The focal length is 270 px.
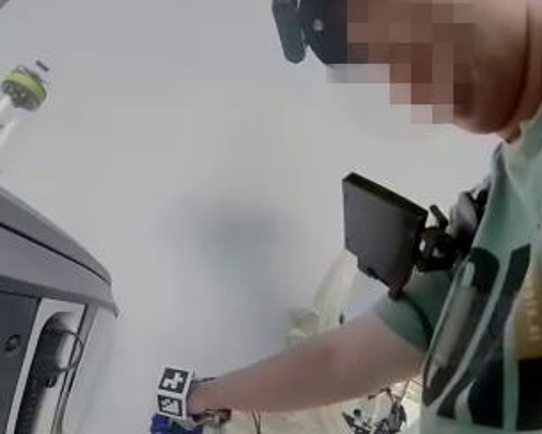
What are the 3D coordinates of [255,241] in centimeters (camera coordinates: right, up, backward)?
(-3.7, -6.2, -69.8)

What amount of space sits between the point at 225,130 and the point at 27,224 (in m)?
0.715

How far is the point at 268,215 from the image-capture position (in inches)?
28.88

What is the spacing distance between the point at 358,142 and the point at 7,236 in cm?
90.7

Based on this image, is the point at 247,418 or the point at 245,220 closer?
the point at 247,418

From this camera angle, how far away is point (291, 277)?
0.684 metres

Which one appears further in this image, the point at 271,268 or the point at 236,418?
the point at 271,268

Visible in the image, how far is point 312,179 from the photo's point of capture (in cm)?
80.0

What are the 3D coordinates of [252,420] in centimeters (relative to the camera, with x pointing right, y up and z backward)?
(-1.1, -45.0, -49.7)

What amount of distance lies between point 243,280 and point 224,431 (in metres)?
0.363

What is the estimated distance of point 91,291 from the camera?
219 mm

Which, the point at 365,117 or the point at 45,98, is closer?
the point at 45,98

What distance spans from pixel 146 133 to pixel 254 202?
0.386 m

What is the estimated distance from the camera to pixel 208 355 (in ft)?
1.849

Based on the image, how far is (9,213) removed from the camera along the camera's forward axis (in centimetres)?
12.7

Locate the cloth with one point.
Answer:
(167,426)

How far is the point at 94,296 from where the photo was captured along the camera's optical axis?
220mm

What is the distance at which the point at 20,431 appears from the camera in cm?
10.7
